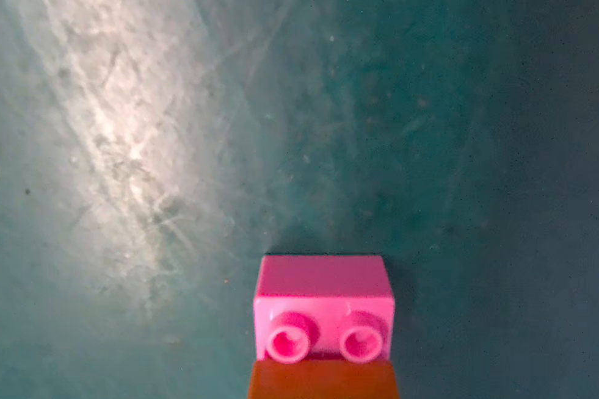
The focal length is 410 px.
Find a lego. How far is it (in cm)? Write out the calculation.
Position in the image: (324, 303)
Edge pixels: (254, 309), (394, 309)
Span in pixels = 394 - 254 = 140 px
Actual span: about 3.1 cm
Distance = focal length * actual span / span in pixels = 410 * 3.1 / 140 = 9.1 cm
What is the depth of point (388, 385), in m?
0.085
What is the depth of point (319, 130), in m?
0.094
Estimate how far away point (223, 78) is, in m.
0.089
